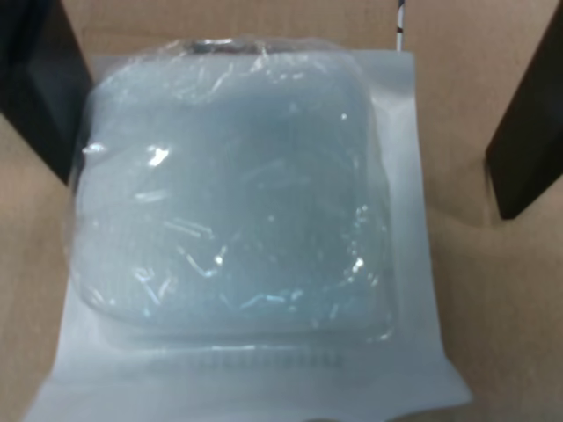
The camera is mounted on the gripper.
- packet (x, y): x=232, y=189
